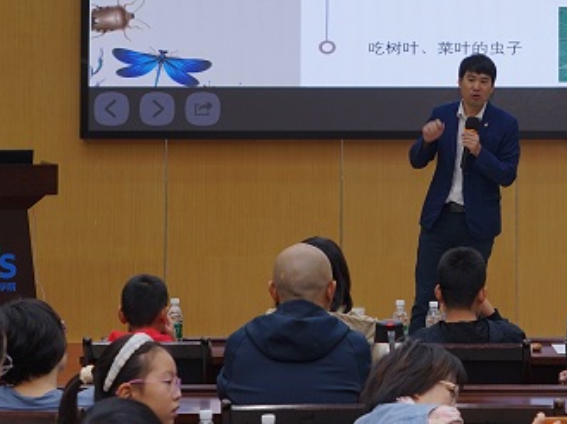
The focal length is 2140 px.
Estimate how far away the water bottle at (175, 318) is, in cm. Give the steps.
Edge pixels: (172, 296), (181, 340)
Physical span ≈ 17.1 cm
Span in pixels = √((181 − 172)² + (340 − 296)²) = 45 px
Distance = focal length × physical span ÷ span in pixels = 2140 × 17.1 ÷ 45 = 813.2 cm
